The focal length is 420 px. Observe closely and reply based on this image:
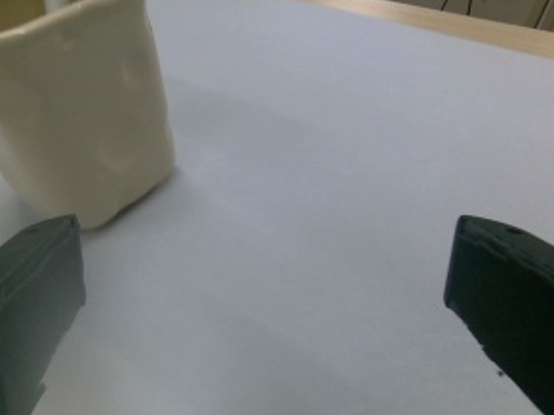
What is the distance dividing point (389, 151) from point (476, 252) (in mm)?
176

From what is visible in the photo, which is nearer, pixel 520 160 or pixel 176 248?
pixel 176 248

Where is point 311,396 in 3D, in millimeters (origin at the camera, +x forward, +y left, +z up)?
(156, -12, -70)

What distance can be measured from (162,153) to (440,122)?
6.98 inches

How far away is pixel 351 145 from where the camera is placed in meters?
0.26

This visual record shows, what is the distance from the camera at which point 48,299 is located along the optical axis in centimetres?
7.4

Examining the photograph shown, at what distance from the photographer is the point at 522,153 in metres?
0.26

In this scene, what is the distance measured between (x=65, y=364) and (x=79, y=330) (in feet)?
0.05

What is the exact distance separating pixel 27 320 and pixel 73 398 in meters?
0.11

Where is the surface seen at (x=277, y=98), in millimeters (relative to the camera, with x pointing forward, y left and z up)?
(298, 1, 78)

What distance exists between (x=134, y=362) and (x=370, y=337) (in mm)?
96

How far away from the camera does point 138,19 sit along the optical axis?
0.553ft

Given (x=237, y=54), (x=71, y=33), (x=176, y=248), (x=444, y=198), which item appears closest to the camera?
(x=71, y=33)

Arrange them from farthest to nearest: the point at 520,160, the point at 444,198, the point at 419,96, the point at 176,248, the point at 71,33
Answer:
1. the point at 419,96
2. the point at 520,160
3. the point at 444,198
4. the point at 176,248
5. the point at 71,33

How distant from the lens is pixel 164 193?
23.0 cm

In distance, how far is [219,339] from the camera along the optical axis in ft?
0.56

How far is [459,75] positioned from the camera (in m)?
0.32

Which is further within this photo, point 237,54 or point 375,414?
point 237,54

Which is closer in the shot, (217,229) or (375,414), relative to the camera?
(375,414)

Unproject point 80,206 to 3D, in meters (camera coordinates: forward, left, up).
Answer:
(0.188, 0.094, 0.000)

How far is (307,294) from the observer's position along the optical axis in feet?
0.61

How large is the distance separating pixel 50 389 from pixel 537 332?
0.16 metres

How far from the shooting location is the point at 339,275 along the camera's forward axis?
194mm
